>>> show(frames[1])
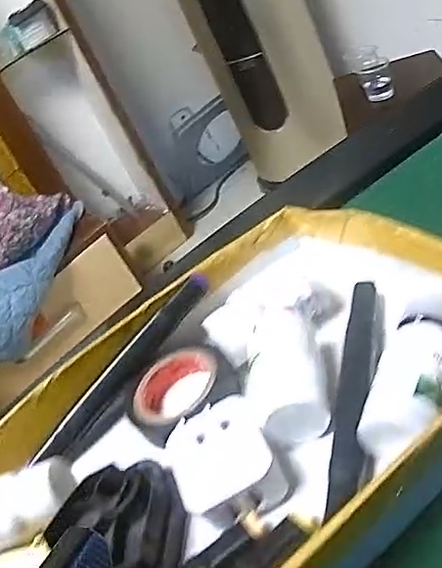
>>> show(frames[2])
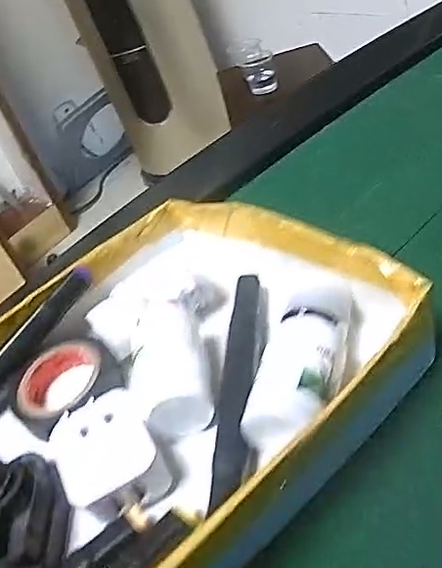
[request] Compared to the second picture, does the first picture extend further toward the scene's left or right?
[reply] left
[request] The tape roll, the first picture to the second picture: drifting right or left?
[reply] left
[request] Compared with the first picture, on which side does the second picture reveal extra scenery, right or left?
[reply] right
